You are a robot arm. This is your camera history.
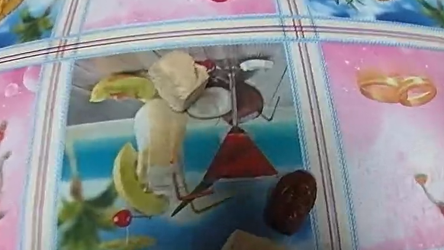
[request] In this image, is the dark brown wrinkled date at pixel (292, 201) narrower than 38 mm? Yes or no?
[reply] Yes.
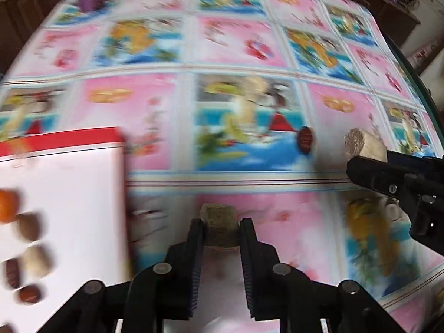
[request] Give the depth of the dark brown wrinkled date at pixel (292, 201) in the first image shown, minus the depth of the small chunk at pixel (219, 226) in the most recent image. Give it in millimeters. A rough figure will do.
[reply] 43 mm.
